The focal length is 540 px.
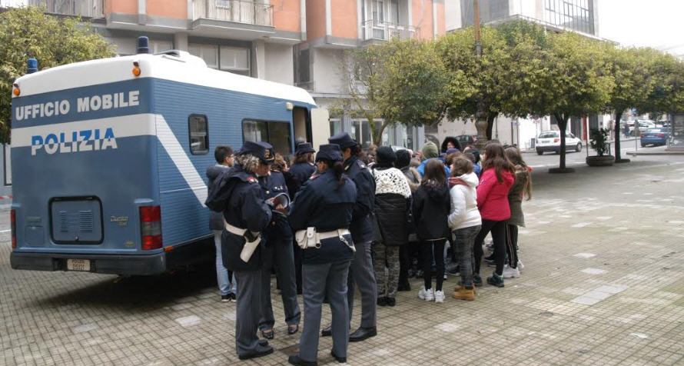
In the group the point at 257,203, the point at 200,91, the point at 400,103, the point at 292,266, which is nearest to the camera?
the point at 257,203

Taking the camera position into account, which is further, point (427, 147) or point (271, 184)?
point (427, 147)

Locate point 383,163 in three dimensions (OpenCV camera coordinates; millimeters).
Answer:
(457, -218, 6043)

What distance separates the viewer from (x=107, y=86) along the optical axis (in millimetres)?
6070

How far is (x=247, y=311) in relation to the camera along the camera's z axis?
4.68 meters

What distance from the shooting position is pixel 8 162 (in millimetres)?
19125

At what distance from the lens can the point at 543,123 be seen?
4800cm

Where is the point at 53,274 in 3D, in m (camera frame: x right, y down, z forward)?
(-4.51, 1.44, 8.51)

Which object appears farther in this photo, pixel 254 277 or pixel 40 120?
pixel 40 120

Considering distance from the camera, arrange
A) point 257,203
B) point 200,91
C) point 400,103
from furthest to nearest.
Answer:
point 400,103 → point 200,91 → point 257,203

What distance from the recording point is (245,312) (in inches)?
184

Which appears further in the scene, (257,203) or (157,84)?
(157,84)

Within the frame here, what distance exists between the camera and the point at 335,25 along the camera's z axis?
2586cm

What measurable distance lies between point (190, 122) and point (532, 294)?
4.59 m

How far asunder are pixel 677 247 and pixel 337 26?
65.9 feet

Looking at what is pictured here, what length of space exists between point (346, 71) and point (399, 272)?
20.1 metres

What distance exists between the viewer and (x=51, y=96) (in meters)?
6.35

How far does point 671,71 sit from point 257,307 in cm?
2665

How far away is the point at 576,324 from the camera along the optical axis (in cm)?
537

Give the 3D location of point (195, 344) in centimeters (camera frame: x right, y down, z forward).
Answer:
(-140, 154, 519)

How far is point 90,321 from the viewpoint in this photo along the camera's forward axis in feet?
19.7

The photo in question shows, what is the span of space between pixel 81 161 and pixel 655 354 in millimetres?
6080

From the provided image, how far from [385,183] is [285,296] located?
5.33 ft
